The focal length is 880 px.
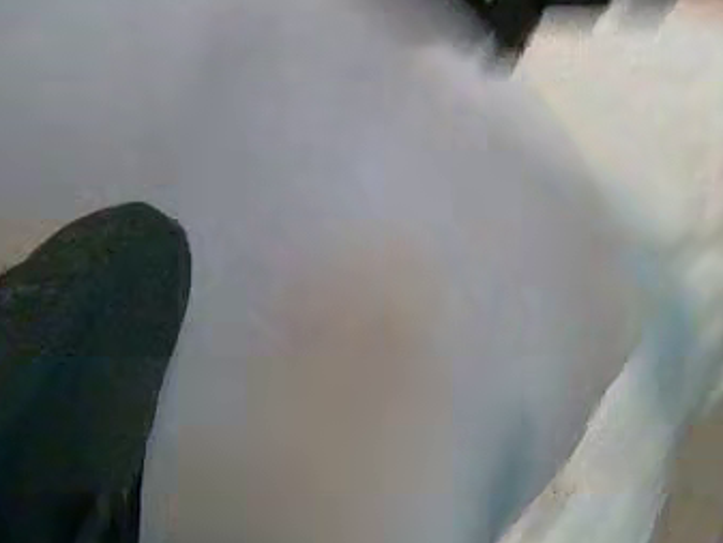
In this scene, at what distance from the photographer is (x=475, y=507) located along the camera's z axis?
29.9 cm

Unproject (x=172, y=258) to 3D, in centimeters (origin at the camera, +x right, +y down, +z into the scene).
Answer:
(-2.1, -0.1, 9.8)

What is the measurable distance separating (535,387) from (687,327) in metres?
0.10

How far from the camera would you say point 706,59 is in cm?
45.8

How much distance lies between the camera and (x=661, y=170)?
1.345ft

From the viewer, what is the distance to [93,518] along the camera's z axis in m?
0.08

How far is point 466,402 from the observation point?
12.31 inches

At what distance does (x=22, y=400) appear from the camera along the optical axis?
0.217 feet

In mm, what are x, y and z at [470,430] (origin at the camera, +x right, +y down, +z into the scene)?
(37, 55, 309)

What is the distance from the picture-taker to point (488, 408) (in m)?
0.32

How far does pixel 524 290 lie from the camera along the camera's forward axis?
34.4 centimetres

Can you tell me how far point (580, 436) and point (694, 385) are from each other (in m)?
0.08

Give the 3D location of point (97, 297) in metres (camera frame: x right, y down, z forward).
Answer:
(-0.022, 0.002, 0.076)

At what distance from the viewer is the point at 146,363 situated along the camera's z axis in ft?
0.29

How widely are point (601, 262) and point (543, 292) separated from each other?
0.123 feet
